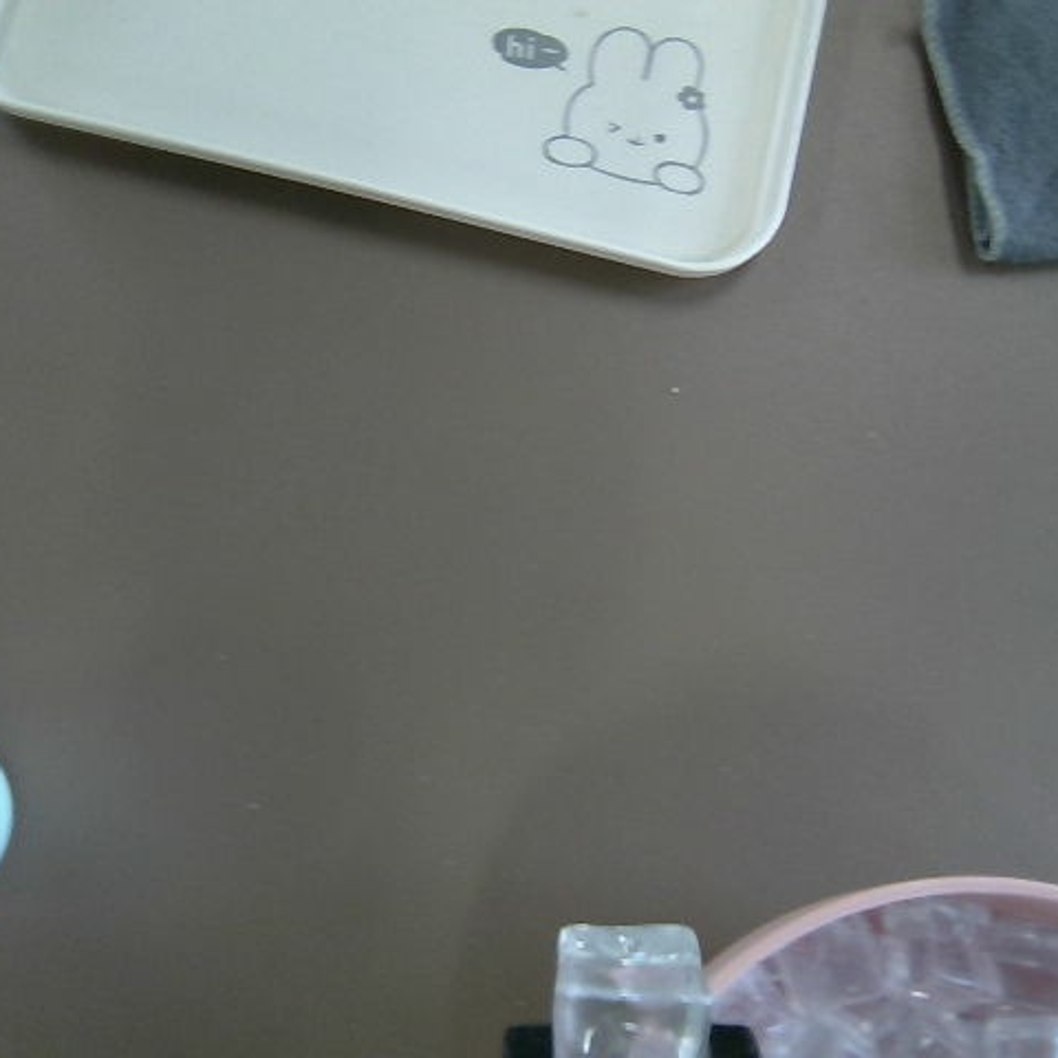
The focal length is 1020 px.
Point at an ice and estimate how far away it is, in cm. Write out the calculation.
Position in the image: (629, 997)
Endpoints: (556, 991), (706, 991)
Apparent span = 706 − 556 = 150 px
True span ≈ 2.3 cm
Distance from the camera = focal length × true span / apparent span = 1020 × 2.3 / 150 = 15.6 cm
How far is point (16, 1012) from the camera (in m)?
0.312
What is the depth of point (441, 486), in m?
0.351
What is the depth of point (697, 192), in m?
0.375
